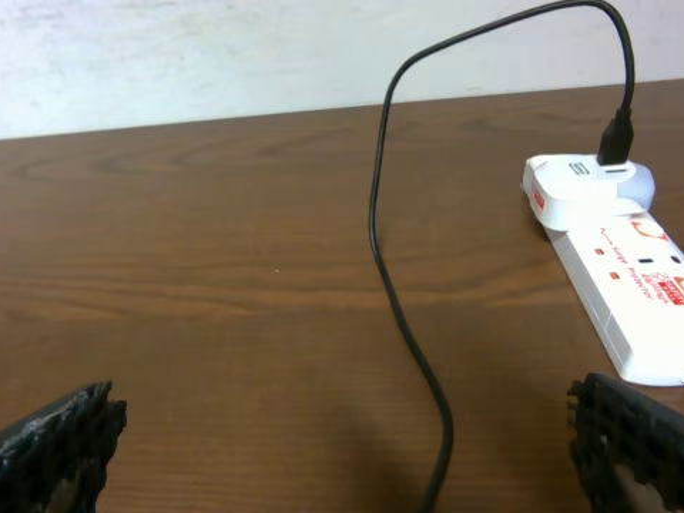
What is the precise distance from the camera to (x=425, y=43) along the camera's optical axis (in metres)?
0.533

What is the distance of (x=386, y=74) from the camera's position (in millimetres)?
557

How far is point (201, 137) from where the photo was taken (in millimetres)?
556

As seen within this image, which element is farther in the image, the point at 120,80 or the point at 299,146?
the point at 120,80

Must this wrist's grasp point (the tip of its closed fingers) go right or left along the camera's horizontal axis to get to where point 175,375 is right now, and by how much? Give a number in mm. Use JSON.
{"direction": "left", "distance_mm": 99}

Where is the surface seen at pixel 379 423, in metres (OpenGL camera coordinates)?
(0.020, -0.087, -0.242)

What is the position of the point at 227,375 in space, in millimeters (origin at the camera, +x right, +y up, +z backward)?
(-69, -71, -276)

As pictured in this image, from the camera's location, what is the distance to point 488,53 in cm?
53.8

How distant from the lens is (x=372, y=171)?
0.446m

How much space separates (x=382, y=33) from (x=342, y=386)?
1.400 feet

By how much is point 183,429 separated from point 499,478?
0.538 feet

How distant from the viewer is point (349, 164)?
46.4cm

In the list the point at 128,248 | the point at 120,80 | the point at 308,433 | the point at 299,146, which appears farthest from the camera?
the point at 120,80

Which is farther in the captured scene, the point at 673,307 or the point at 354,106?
the point at 354,106

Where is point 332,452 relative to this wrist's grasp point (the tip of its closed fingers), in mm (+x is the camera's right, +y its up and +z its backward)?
(-3, -64, -138)

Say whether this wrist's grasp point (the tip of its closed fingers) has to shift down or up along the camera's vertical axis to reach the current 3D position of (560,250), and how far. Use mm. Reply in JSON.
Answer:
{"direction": "up", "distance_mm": 39}

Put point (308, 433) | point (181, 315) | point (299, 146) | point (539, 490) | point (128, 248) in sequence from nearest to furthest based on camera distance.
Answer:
point (539, 490)
point (308, 433)
point (181, 315)
point (128, 248)
point (299, 146)

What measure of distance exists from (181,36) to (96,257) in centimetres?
30.1

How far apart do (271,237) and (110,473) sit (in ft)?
0.669

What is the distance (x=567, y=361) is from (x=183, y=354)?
230 mm

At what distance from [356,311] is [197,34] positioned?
415mm

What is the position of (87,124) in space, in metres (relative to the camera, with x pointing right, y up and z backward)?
(-0.342, 0.177, -0.611)

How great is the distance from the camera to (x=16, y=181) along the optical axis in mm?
521

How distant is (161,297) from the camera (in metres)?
0.339

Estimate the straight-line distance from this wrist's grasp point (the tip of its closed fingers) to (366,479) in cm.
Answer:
14.5

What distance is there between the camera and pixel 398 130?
1.675 feet

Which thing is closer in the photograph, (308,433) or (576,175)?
(308,433)
